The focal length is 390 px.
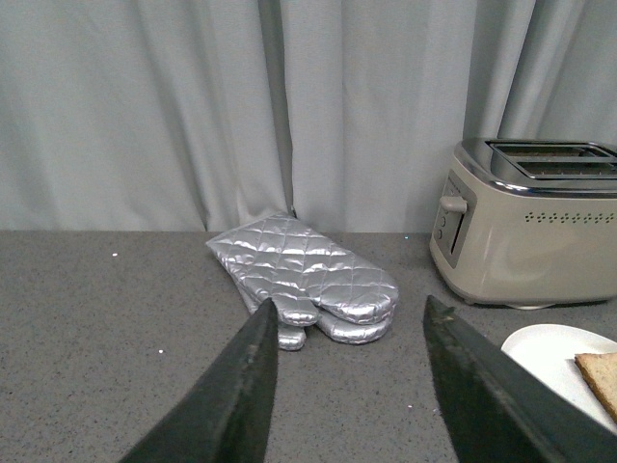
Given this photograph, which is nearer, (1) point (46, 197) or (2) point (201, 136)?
(2) point (201, 136)

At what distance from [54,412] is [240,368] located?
16.30 inches

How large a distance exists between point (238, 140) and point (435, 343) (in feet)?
1.733

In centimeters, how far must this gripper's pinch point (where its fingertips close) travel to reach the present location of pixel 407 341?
39.7

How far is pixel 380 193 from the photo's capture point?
2.093 ft

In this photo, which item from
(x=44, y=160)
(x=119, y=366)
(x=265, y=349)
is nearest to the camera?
(x=265, y=349)

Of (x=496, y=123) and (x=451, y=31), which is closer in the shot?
(x=451, y=31)

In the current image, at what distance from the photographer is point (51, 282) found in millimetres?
542

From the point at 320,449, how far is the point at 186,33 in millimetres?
521

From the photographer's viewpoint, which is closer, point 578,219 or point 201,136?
point 578,219

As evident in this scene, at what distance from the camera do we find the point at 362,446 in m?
0.356

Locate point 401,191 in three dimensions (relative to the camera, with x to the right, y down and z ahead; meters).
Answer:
(0.154, -0.075, 0.633)

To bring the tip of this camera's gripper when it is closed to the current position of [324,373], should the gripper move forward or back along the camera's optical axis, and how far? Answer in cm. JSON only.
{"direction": "forward", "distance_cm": 32.4}

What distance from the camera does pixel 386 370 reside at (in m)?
0.429

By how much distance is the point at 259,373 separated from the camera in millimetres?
79

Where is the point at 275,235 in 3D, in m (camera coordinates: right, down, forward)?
(-0.050, -0.002, 0.589)

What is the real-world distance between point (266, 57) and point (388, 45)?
16.7cm

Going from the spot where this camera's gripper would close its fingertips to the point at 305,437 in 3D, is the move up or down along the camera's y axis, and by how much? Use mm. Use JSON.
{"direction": "down", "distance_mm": 168}

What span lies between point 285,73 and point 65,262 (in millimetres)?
432

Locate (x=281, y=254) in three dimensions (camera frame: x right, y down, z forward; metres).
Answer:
(-0.039, 0.025, 0.561)

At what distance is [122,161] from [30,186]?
17.0cm

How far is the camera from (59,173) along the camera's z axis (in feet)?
1.994

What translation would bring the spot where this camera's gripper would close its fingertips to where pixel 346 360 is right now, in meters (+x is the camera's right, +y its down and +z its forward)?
(0.035, 0.120, 0.340)

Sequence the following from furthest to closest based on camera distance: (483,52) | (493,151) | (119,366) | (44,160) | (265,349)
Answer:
(44,160), (483,52), (493,151), (119,366), (265,349)

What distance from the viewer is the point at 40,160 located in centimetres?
59.6

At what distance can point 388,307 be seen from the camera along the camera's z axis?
1.500ft

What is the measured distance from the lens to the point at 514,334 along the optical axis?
461mm
